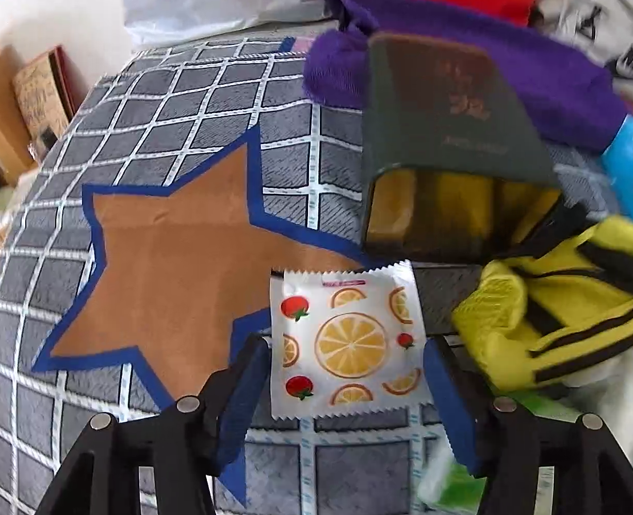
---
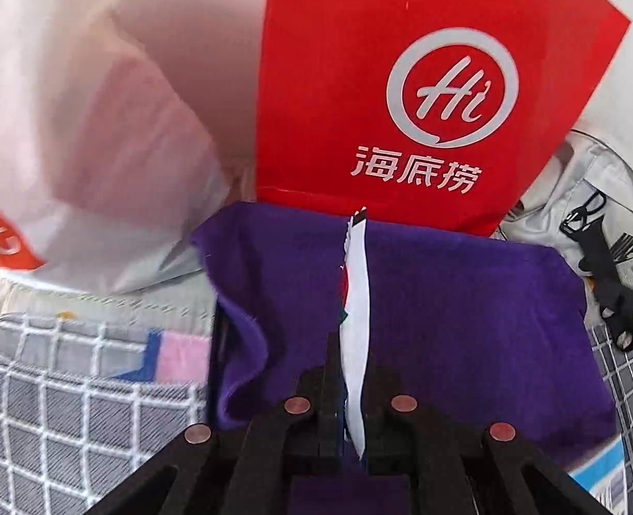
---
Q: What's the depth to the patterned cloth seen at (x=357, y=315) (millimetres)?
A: Approximately 96 millimeters.
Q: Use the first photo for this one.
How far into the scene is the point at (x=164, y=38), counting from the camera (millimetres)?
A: I'd estimate 268 millimeters.
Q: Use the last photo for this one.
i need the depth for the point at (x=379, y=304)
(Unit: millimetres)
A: 242 millimeters, roughly.
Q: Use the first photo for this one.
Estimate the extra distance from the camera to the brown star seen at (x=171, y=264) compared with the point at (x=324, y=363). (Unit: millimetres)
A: Looks like 23 millimeters.
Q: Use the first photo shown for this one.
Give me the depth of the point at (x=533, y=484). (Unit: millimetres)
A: Close to 41 millimeters.
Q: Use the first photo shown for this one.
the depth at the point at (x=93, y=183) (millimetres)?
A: Around 174 millimeters.
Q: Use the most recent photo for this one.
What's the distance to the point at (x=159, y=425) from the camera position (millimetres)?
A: It's roughly 168 millimeters from the lens.
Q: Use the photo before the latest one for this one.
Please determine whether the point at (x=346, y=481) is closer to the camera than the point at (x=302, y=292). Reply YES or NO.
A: YES.
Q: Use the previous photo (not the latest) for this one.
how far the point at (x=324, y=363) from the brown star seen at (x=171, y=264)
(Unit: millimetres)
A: About 88 millimeters.
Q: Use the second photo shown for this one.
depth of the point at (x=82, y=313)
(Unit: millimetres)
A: Around 194 millimeters.
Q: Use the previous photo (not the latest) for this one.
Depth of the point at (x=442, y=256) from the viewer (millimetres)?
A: 144 millimeters from the camera.
